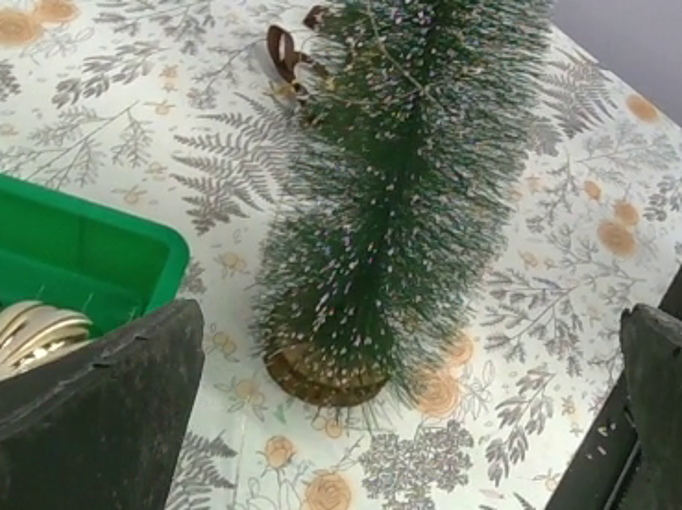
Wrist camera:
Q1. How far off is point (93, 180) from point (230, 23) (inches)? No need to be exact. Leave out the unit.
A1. 8

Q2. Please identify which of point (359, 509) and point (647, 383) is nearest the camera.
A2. point (647, 383)

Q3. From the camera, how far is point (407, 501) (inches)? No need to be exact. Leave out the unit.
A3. 18

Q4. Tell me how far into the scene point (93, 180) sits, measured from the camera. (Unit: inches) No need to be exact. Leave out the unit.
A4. 20

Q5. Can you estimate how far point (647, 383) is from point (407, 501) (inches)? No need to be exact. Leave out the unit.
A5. 14

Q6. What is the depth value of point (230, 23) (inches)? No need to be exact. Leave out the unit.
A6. 25

